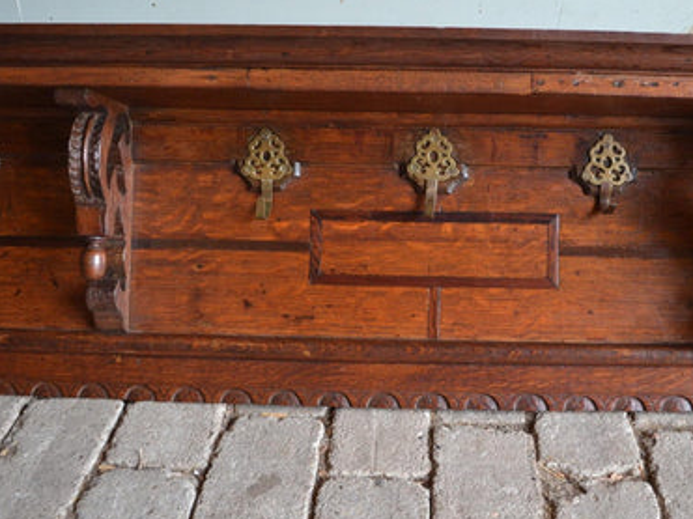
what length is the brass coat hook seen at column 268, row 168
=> about 10.3 centimetres
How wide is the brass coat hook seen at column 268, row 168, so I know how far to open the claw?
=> about 7.2 centimetres
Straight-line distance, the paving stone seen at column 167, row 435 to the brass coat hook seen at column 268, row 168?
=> about 31.5 centimetres
